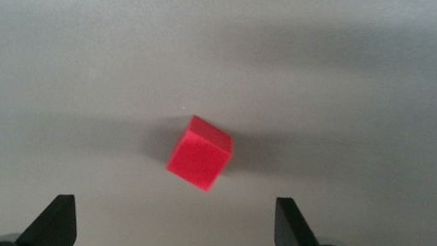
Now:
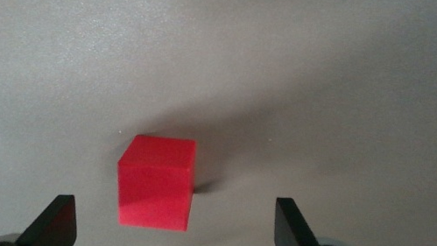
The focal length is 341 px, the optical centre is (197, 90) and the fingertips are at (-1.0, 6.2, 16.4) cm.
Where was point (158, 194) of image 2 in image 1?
[203, 162]
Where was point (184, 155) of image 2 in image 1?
[224, 144]
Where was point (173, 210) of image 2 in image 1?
[208, 176]
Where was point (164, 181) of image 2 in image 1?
[211, 154]
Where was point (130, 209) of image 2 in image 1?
[178, 163]
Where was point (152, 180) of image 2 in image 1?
[203, 150]
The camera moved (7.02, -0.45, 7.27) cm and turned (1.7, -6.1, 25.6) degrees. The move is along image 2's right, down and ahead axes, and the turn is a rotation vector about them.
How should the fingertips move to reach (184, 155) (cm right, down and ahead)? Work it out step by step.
In image 1: (224, 144)
Lens distortion: small
Without the rotation = (224, 144) rotated by (-1.7, 6.1, -25.6) degrees = (284, 130)
Shift in x = 284 - 184 = 100 px
Pixels from centre = 284 - 197 = 87 px
Depth = (focal length * move right - pixels from centre * move ahead) / shift = (341 * 7.02 - 87 * 7.27) / 100 = (2393.82 - 632.49) / 100 = 1761.33 / 100 = 17.6 cm
Right of the camera = (x - centre x) * depth / focal length = (184 - 197) * 17.6 / 341 = -0.7 cm
Down from the camera = (y - centre y) * depth / focal length = (155 - 90) * 17.6 / 341 = 3.4 cm
Offset = (right, down, depth) - fingertips = (-0.7, 3.4, 17.6) - (-1.0, 6.2, 16.4) = (0.3, -2.8, 1.2) cm
Between the fingers? no
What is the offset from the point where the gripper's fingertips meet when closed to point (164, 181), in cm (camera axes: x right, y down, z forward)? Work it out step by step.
In image 1: (211, 154)
Lens distortion: small
Without the rotation = (211, 154) rotated by (-1.7, 6.1, -25.6) degrees = (276, 145)
Shift in x = 276 - 164 = 112 px
Pixels from centre = 276 - 197 = 79 px
Depth = (focal length * move right - pixels from centre * move ahead) / shift = (341 * 7.02 - 79 * 7.27) / 112 = (2393.82 - 574.33) / 112 = 1819.49 / 112 = 16.2 cm
Right of the camera = (x - centre x) * depth / focal length = (164 - 197) * 16.2 / 341 = -1.6 cm
Down from the camera = (y - centre y) * depth / focal length = (181 - 90) * 16.2 / 341 = 4.3 cm
Offset = (right, down, depth) - fingertips = (-1.6, 4.3, 16.2) - (-1.0, 6.2, 16.4) = (-0.6, -1.9, -0.2) cm
Between the fingers? no
